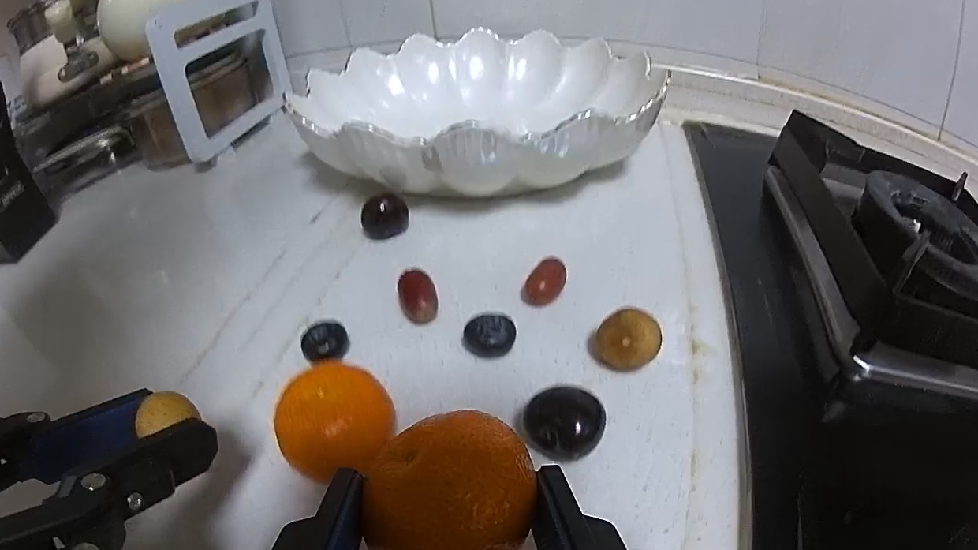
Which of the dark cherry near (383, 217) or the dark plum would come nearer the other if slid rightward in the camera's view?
The dark cherry.
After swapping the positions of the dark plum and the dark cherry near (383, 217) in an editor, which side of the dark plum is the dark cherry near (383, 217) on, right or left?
Right.
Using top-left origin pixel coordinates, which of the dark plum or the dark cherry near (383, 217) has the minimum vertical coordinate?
The dark cherry.
